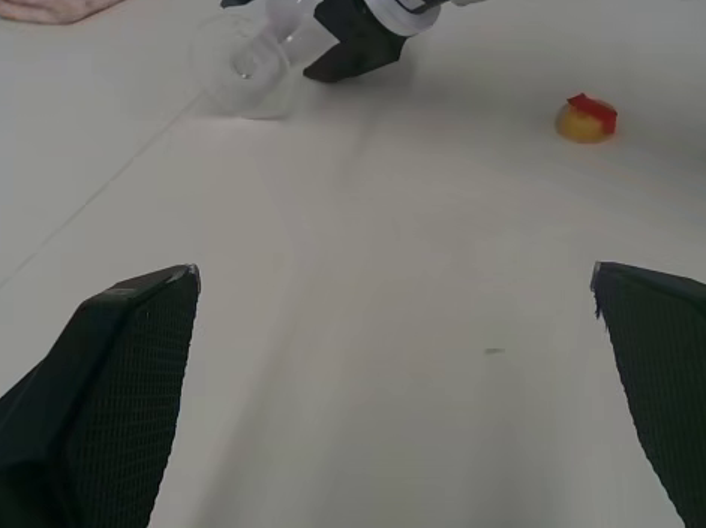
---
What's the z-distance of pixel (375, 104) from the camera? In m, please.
0.388
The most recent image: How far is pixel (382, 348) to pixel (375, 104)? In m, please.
0.203
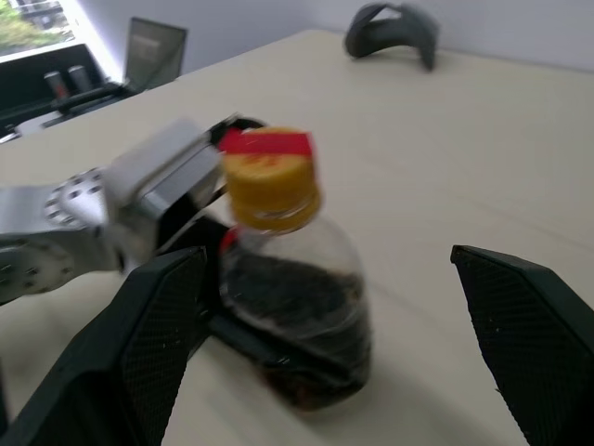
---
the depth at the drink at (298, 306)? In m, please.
0.141
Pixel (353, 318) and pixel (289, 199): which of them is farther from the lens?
pixel (353, 318)
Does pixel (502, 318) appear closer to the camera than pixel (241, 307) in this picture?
yes
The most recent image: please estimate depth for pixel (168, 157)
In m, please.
0.145
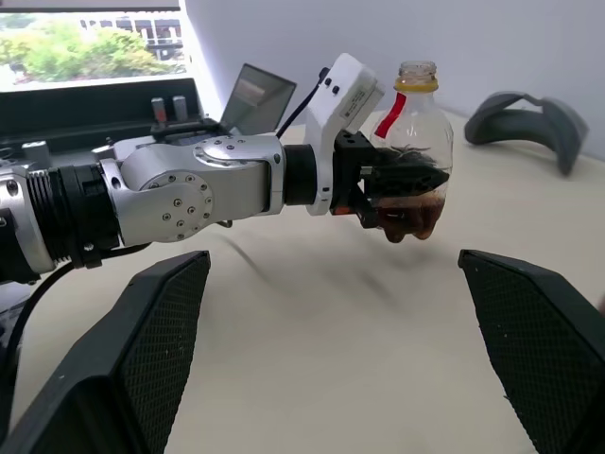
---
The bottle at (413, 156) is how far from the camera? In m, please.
0.300
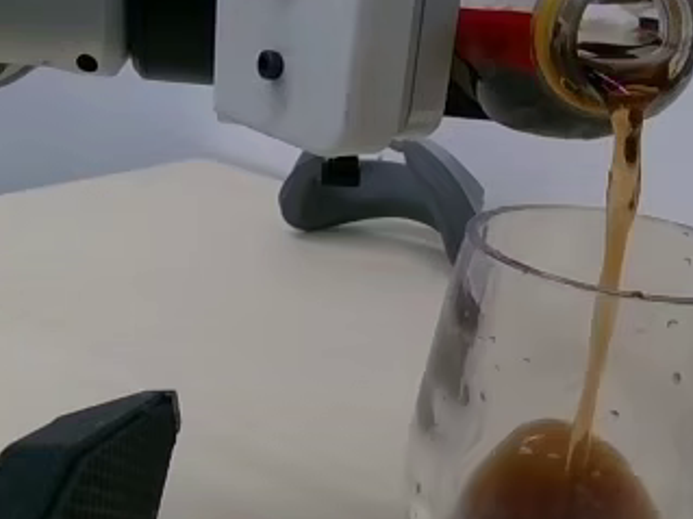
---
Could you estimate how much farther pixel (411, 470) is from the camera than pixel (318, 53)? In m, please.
0.025
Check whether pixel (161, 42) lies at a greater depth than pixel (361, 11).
yes
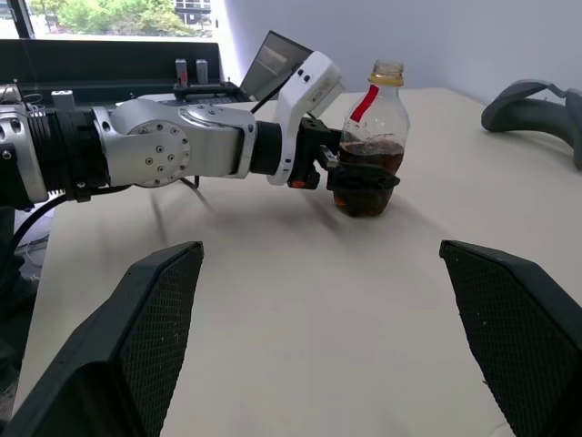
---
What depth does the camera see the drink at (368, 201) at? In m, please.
0.368
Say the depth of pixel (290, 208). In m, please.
0.395
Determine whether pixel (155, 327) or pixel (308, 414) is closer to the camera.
pixel (155, 327)
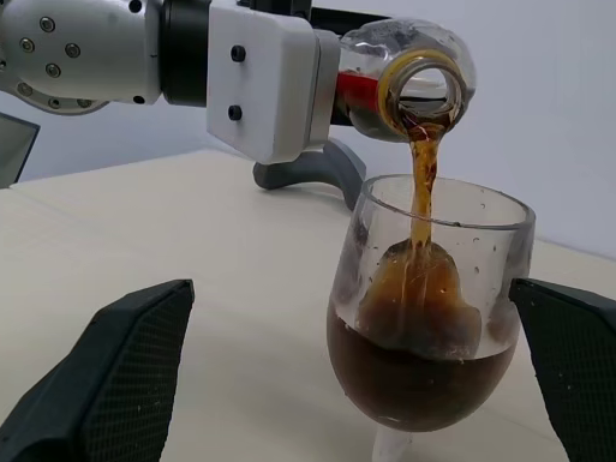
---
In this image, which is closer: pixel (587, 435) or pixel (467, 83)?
pixel (587, 435)
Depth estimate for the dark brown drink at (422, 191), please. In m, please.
0.167
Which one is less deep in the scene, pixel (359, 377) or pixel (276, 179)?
pixel (359, 377)
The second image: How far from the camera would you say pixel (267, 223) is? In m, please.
0.120
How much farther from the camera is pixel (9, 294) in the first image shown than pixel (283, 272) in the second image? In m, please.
0.148
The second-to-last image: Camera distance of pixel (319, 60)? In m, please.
0.306
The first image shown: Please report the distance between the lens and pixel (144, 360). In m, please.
0.078
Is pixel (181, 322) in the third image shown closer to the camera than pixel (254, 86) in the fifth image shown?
yes
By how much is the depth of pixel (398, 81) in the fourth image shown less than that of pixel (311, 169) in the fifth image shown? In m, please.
0.196
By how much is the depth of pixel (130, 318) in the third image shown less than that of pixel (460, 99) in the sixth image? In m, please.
0.097
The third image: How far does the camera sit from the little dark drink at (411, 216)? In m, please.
0.323
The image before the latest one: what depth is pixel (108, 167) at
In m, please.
0.266
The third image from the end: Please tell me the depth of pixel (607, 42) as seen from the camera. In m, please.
0.167
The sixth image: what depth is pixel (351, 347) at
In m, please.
0.168
